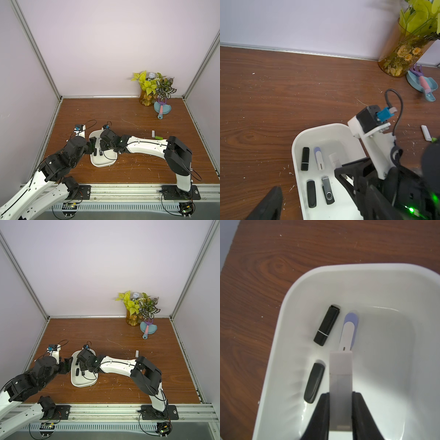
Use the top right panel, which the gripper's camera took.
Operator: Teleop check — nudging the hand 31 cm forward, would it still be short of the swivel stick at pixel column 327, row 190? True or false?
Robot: False.
